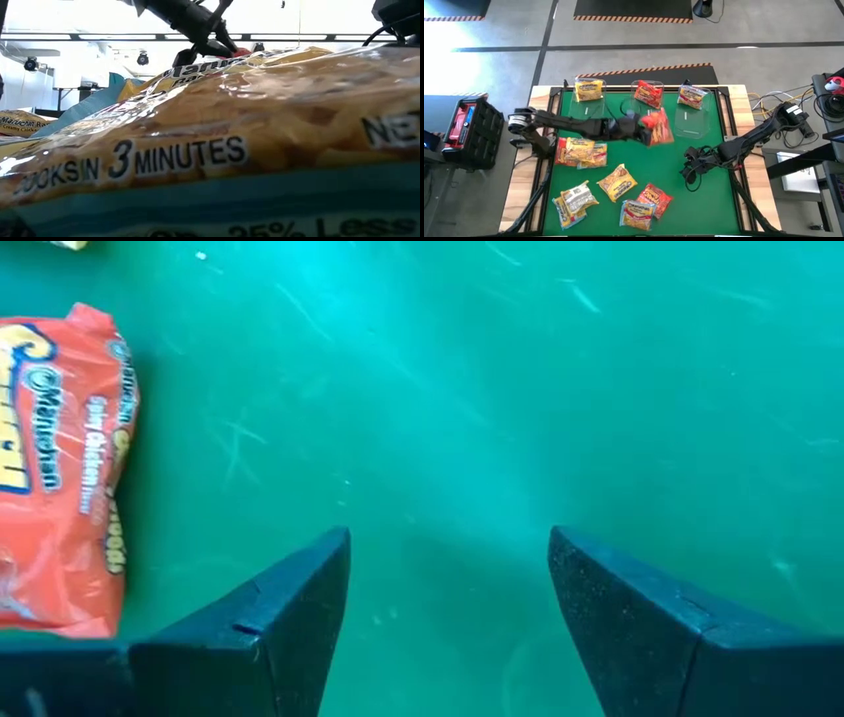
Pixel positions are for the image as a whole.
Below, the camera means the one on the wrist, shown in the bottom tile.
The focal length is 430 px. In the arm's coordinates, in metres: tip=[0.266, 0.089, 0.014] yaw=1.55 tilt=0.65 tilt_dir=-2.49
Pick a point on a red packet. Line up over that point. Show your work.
Red packet: pixel (60, 545)
Spot straight below the gripper: (477, 550)
Gap right in the image: about -0.146 m
Gap up in the image: about 0.000 m
Image right, in the arm's axes = (cos(yaw), sin(yaw)) = (cos(1.55), sin(1.55)) = (0.021, 1.000)
Image up, in the arm's axes = (-sin(yaw), cos(yaw)) = (-1.000, 0.021)
Move = gap right * image right + gap up * image up = -0.146 * (0.021, 1.000) + 0.000 * (-1.000, 0.021) = (-0.003, -0.146) m
New position = tip + move = (0.266, 0.089) + (-0.003, -0.146) = (0.263, -0.057) m
Length of the move = sqrt((-0.003)^2 + (-0.146)^2) = 0.146 m
Lined up to begin with (within 0.02 m)? 0.146 >= 0.02, so no
